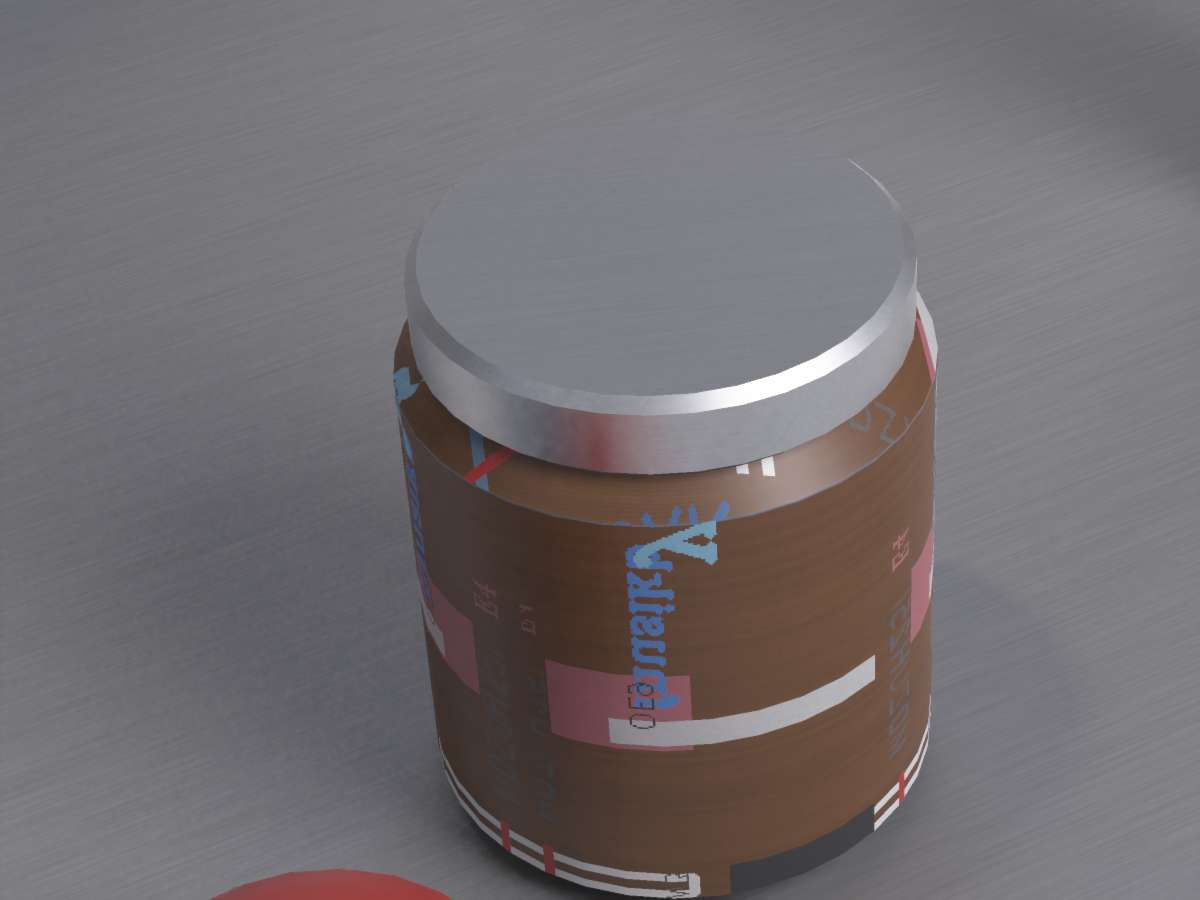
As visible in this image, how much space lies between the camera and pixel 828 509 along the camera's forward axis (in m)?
0.45

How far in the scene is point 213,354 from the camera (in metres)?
0.62

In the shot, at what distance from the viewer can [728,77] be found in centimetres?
69.8

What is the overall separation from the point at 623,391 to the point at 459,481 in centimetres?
3.4

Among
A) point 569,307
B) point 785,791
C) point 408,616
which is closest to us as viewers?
point 569,307

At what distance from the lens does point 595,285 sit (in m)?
0.45

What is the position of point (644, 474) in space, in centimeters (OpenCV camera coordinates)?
(0.7, 0.4, 43.8)

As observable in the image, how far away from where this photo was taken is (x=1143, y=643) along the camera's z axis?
0.54m

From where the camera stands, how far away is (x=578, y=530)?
1.450 feet

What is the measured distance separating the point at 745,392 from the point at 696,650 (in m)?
0.05

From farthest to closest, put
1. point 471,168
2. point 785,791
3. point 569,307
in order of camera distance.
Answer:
point 471,168 > point 785,791 > point 569,307

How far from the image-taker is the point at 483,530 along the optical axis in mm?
453

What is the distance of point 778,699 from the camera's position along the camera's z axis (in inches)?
18.29

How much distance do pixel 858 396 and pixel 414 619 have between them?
139 millimetres

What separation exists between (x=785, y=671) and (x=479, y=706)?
0.05 meters

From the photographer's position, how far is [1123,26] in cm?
70.6

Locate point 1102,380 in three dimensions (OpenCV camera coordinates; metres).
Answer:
(0.102, -0.014, 0.600)

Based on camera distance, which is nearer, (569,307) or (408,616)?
(569,307)

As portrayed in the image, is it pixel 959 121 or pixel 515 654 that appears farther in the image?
pixel 959 121

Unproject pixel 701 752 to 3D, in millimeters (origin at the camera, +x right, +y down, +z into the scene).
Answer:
(16, 48, 468)

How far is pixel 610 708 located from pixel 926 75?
0.27 meters

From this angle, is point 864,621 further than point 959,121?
No

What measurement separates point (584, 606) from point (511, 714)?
1.29 inches
